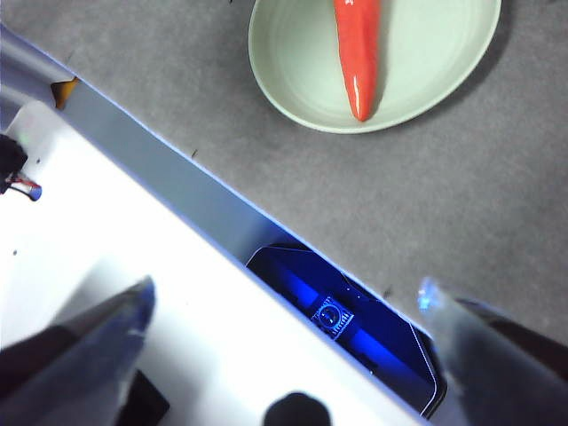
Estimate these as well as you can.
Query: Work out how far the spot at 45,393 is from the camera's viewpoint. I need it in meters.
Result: 0.079
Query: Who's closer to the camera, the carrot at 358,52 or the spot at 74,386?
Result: spot at 74,386
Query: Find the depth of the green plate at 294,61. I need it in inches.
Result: 14.1
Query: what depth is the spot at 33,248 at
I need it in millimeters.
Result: 437
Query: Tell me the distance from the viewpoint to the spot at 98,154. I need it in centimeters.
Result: 42.7
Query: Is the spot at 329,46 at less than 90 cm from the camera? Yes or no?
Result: yes
